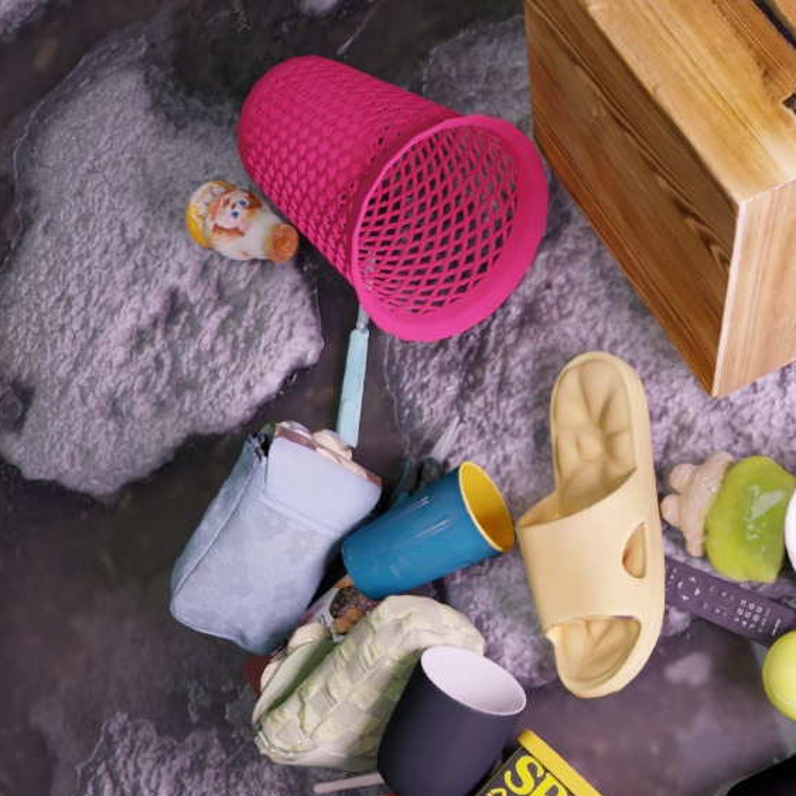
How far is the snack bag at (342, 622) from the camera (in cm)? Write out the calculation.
Endpoints: (249, 686), (358, 591)
Actual size ~ 12.3 cm
Size in pixels = sqrt((358 - 249)**2 + (686 - 591)**2) = 145 px
Focal length ~ 1300 px
Depth = focal length * actual size / size in pixels = 1300 * 12.3 / 145 = 110.3 cm
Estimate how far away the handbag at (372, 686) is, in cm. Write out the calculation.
Endpoints: (289, 765), (455, 609)
Actual size ~ 18.1 cm
Size in pixels = sqrt((455 - 289)**2 + (765 - 609)**2) = 228 px
Depth = focal length * actual size / size in pixels = 1300 * 18.1 / 228 = 103.2 cm
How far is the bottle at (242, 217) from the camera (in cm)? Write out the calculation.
Endpoints: (187, 201), (297, 251)
Actual size ~ 10.9 cm
Size in pixels = sqrt((297 - 187)**2 + (251 - 201)**2) = 121 px
Depth = focal length * actual size / size in pixels = 1300 * 10.9 / 121 = 117.1 cm
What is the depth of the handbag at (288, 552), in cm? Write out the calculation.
Endpoints: (314, 438), (191, 629)
Actual size ~ 18.9 cm
Size in pixels = sqrt((314 - 191)**2 + (629 - 438)**2) = 227 px
Depth = focal length * actual size / size in pixels = 1300 * 18.9 / 227 = 108.2 cm
